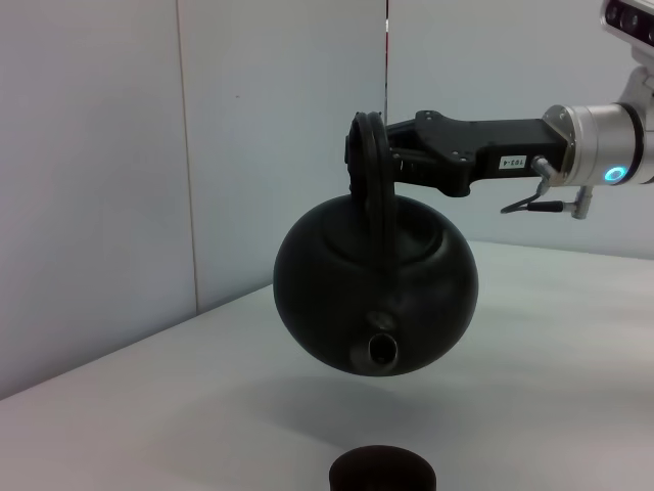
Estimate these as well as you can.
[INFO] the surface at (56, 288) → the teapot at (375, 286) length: 293 millimetres
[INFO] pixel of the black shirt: black shirt not visible
